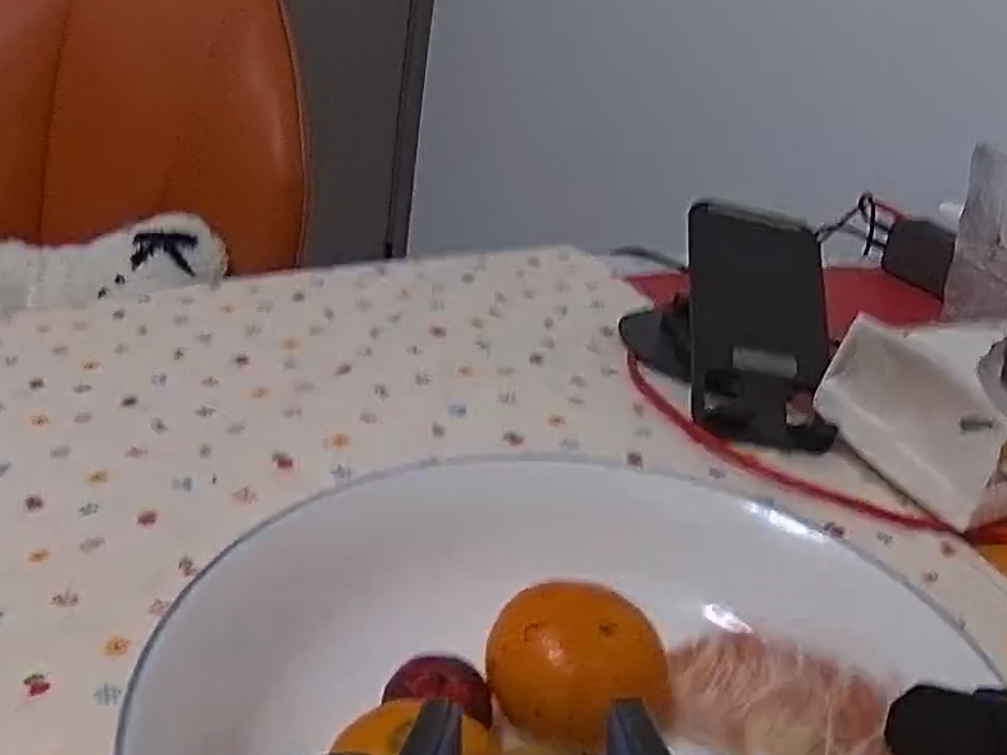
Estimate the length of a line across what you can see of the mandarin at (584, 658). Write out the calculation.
True span: about 4.1 cm
Endpoints: (499, 713), (647, 618)
Span in pixels = sqrt((647 - 499)^2 + (713 - 618)^2) = 176 px
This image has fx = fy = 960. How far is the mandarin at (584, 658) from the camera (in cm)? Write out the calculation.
Depth = focal length * true span / span in pixels = 960 * 4.1 / 176 = 22.4 cm
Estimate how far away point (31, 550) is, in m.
0.268
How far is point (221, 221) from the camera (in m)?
0.614
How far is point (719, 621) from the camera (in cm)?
26.3
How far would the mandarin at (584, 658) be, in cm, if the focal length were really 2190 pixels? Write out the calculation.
Depth = focal length * true span / span in pixels = 2190 * 4.1 / 176 = 51.0 cm
